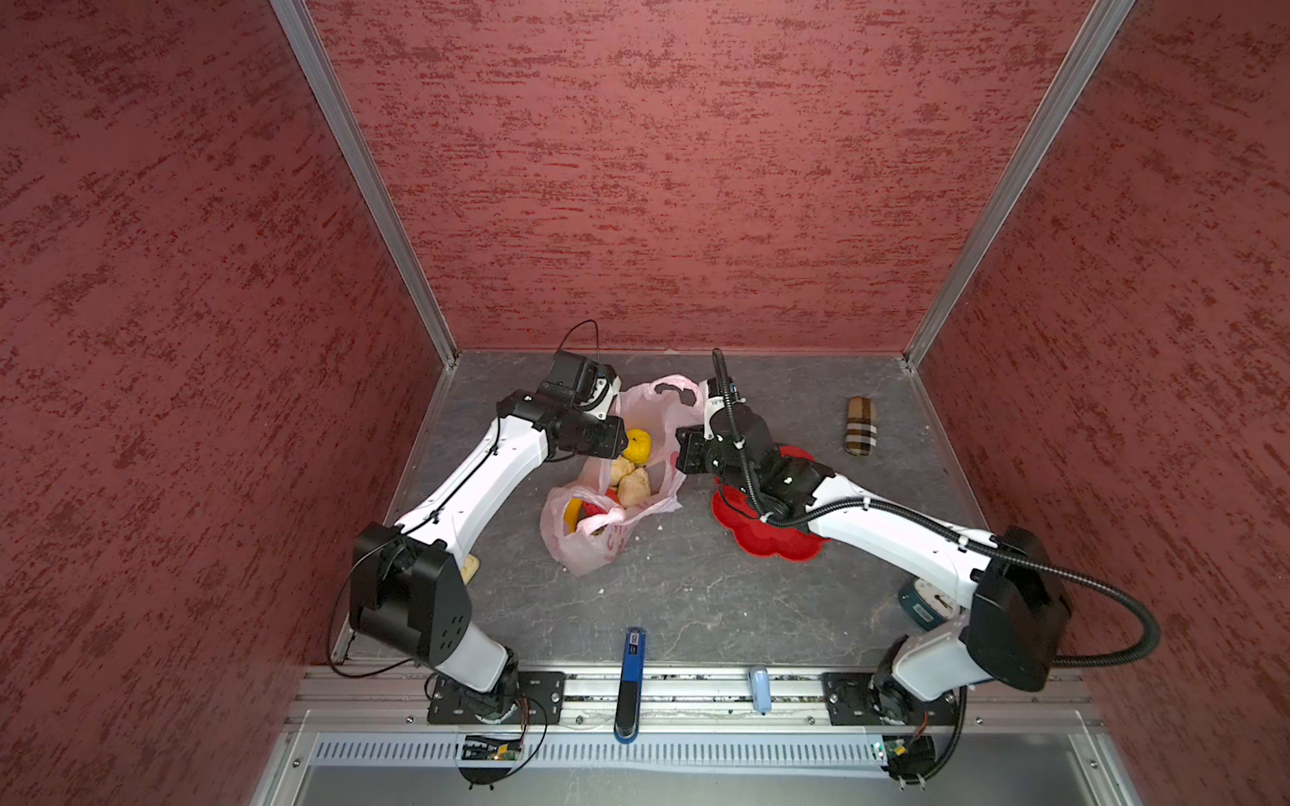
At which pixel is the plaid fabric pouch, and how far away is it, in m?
(862, 428), 1.056 m
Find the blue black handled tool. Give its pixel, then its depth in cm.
(636, 637), 78.1 cm
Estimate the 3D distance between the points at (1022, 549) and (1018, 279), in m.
0.695
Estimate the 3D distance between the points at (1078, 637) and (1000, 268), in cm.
67.4
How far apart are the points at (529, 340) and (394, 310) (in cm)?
31.7
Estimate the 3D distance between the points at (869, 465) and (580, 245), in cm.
77.3
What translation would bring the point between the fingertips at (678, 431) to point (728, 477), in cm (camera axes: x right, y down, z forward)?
6.3, 5.2, -15.5
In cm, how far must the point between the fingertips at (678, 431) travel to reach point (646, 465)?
21.9
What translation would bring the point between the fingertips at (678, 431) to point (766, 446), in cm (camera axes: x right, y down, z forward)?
10.5, 0.6, -20.0
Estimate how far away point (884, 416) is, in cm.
112.0
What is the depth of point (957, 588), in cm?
46.3
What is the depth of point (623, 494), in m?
0.935
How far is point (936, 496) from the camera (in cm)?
100.5
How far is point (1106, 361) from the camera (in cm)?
74.2
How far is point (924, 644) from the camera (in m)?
0.597
